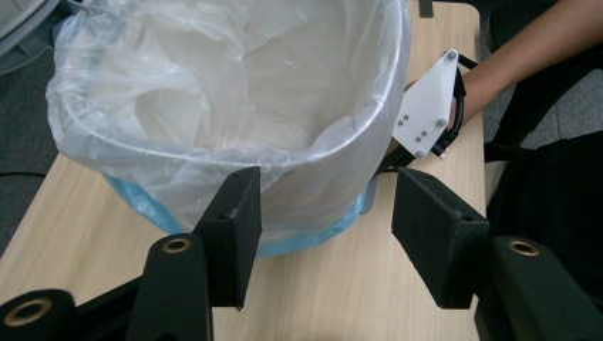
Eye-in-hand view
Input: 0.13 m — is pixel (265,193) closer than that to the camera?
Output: Nope.
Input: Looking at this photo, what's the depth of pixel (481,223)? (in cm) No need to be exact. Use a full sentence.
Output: Seen from the camera, pixel (481,223) lies at a depth of 7 cm.
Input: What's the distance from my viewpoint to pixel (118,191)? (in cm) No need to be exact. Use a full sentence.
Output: Pixel (118,191) is at a depth of 23 cm.
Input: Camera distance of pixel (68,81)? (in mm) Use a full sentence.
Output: The camera is separated from pixel (68,81) by 186 mm.
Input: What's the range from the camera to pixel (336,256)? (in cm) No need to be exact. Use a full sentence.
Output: Pixel (336,256) is at a depth of 37 cm.
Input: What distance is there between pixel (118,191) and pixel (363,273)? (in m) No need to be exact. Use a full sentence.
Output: The segment joining pixel (118,191) and pixel (363,273) has a length of 0.27 m.
